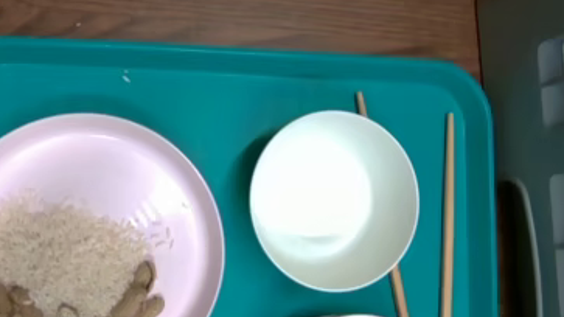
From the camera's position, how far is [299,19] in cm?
39.9

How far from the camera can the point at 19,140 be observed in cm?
31.2

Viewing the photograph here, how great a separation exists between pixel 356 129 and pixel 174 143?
12.7 centimetres

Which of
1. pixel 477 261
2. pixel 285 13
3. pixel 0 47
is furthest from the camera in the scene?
pixel 477 261

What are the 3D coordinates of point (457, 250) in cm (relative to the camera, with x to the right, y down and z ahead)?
(13.7, 7.4, 42.2)

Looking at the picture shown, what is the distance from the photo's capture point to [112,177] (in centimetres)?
33.6

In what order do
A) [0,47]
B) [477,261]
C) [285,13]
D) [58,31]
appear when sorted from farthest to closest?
[477,261], [285,13], [58,31], [0,47]

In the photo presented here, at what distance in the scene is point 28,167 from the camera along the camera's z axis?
0.320 metres

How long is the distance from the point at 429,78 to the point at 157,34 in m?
0.215

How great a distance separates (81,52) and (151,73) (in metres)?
0.051

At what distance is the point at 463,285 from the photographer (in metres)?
0.422

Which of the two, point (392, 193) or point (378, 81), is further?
point (378, 81)

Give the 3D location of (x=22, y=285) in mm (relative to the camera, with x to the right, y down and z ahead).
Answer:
(-168, 82, 304)

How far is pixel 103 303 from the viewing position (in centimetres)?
32.2

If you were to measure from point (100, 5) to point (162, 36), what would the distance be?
0.050 m

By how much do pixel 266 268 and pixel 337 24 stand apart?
0.645 ft

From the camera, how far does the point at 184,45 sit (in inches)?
13.92

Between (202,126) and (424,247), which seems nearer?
(202,126)

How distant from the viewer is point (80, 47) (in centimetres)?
33.0

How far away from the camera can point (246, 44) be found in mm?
383

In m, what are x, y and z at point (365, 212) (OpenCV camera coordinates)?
(0.060, 0.040, 0.386)

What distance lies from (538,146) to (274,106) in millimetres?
195

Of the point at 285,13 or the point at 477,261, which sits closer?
the point at 285,13
